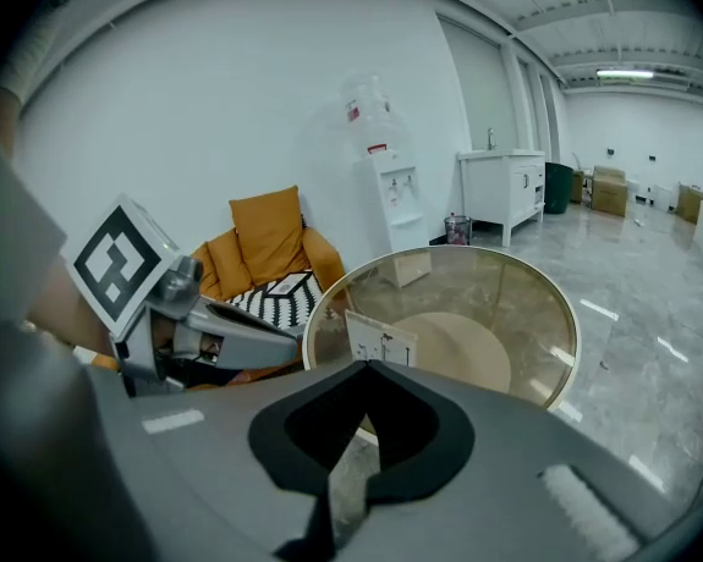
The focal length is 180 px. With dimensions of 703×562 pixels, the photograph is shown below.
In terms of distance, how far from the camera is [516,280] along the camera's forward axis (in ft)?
1.301

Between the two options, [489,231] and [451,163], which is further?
[489,231]

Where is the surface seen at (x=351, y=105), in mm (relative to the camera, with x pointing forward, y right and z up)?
(757, -19, 944)

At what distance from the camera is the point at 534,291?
0.331 meters

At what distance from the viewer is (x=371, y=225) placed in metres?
1.150

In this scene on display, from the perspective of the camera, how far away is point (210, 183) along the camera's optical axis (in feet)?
2.785

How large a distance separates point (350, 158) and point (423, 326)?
3.534 ft

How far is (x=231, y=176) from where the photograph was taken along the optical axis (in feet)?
2.868

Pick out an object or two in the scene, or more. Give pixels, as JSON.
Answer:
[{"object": "water dispenser", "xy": [390, 188]}]

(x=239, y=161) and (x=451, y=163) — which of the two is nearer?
(x=239, y=161)

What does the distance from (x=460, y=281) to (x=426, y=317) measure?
0.591ft

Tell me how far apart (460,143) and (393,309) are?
1653 mm

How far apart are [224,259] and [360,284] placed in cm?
74.7

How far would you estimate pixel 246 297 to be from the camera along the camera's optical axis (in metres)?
0.806

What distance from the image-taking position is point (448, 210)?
4.732 ft

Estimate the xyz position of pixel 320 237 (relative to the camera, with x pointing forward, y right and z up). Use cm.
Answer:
(80.2, -13.7, 19.2)

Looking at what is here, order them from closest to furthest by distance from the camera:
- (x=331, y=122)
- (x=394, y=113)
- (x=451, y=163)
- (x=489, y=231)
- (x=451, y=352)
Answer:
(x=451, y=352)
(x=394, y=113)
(x=331, y=122)
(x=451, y=163)
(x=489, y=231)

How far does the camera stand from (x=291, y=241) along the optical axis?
92.3 centimetres
